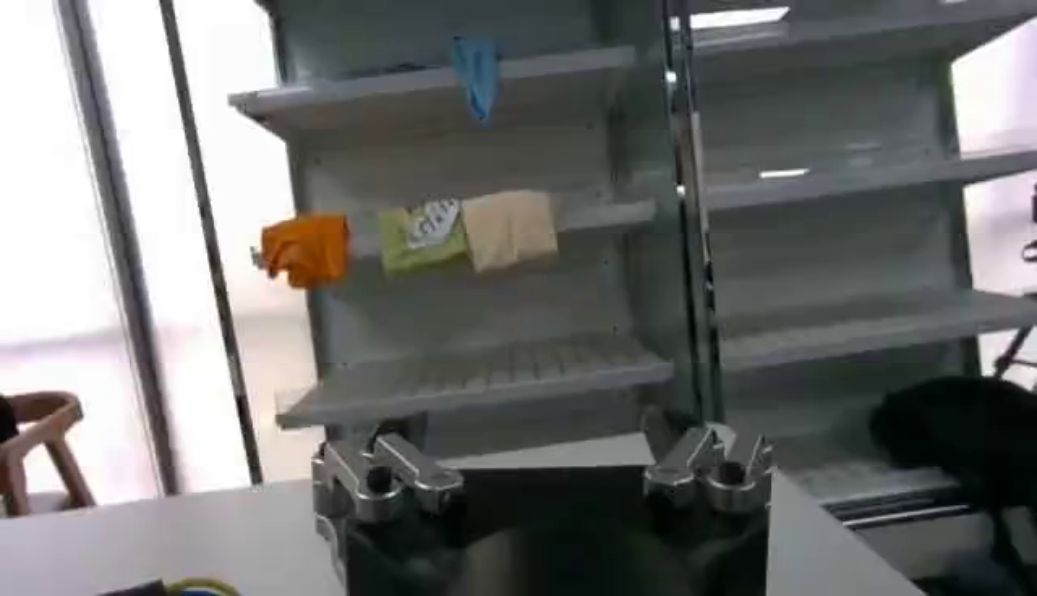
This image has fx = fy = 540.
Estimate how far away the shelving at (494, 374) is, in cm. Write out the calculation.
Actual span ≈ 86.0 cm
Edge pixels: (296, 401), (651, 354)
Span in the image = √((651 - 296)² + (401 - 354)²) = 358 px
Distance = focal length × actual span / span in the image = 540 × 86.0 / 358 = 129.7 cm
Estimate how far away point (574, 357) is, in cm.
136.5
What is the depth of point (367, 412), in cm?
119.9
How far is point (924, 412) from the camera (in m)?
1.270
